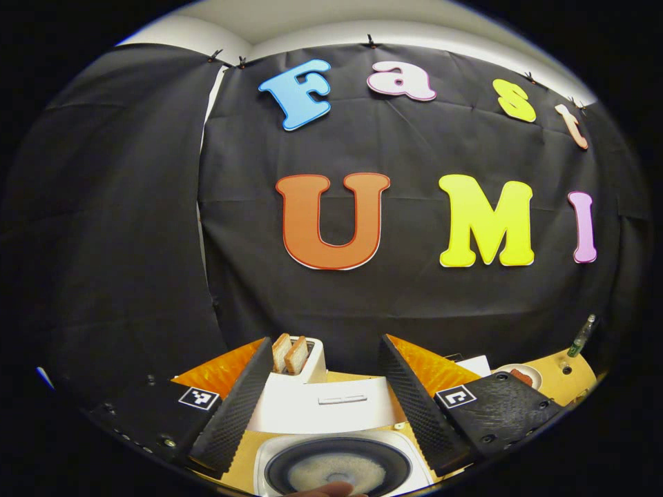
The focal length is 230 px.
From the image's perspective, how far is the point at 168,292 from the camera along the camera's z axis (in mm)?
495

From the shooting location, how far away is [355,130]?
1.802ft

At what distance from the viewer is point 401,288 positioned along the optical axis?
0.57m

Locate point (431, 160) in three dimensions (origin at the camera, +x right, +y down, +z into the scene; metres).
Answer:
(0.280, -0.281, 0.527)

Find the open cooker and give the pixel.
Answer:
(340,469)

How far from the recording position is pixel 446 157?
517mm

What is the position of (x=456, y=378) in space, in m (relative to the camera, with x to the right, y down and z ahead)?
(0.064, 0.075, 0.080)

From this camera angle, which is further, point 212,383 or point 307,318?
point 307,318

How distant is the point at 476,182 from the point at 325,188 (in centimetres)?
43.6

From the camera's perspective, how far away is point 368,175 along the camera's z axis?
1.833ft

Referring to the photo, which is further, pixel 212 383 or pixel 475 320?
pixel 475 320

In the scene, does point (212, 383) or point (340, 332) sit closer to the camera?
point (212, 383)

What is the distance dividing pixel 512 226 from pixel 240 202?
2.684ft

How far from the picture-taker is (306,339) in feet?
1.64

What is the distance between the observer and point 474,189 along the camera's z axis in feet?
1.67

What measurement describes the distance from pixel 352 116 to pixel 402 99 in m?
0.18

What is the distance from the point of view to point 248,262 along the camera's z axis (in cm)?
61.7

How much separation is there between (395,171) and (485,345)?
2.266ft
